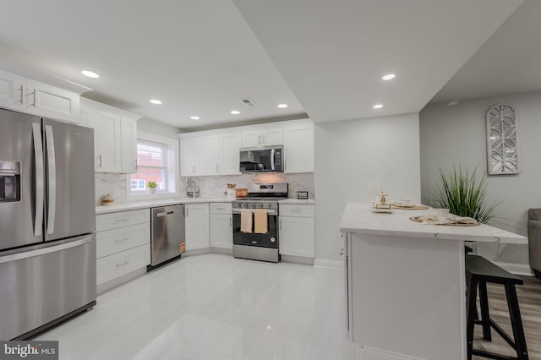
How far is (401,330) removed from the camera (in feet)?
4.36

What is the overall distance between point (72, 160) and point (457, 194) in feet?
14.0

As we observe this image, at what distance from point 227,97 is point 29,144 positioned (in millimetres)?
2037

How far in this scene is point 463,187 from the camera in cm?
303

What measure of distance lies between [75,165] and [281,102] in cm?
253

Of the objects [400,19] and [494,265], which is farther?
[494,265]

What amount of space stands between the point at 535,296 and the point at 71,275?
457 cm

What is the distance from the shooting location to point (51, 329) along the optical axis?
74.2 inches

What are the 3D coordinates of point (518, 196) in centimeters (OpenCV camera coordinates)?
(329, 22, 298)

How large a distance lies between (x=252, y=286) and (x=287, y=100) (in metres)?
2.51

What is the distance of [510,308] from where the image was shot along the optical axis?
131 centimetres

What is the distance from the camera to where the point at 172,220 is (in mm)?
3500

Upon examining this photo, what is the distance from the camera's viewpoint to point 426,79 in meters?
1.91

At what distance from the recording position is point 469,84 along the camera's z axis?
2.64 metres

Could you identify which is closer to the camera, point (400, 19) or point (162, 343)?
point (400, 19)

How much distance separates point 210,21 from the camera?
1607 mm

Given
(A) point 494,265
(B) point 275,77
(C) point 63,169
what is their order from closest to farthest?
(A) point 494,265
(C) point 63,169
(B) point 275,77

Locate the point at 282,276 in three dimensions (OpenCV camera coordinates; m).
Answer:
(0.16, 1.25, 2.91)

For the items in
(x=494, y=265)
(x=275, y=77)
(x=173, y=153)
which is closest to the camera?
(x=494, y=265)

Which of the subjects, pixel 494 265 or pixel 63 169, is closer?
pixel 494 265

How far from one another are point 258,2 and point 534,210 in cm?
403

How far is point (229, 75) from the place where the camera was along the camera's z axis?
2432 millimetres

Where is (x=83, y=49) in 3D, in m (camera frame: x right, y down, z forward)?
(-1.59, -1.11, 1.91)
